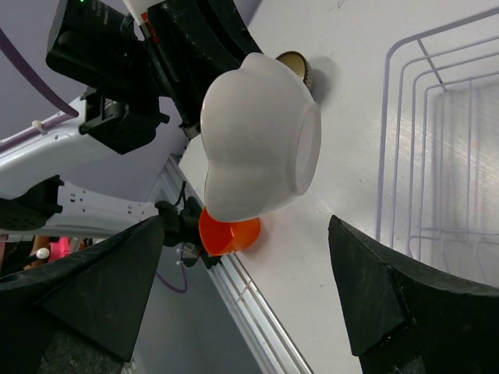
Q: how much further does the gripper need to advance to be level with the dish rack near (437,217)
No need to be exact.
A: around 0.14 meters
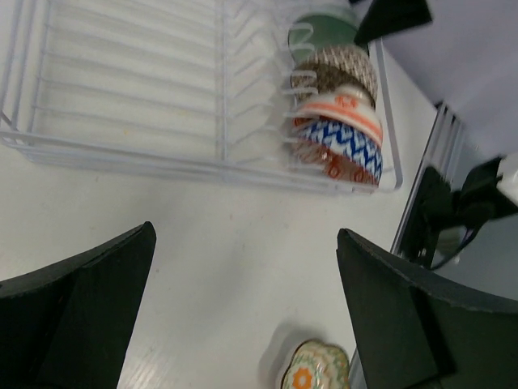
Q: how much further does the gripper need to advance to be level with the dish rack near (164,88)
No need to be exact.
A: around 0.26 meters
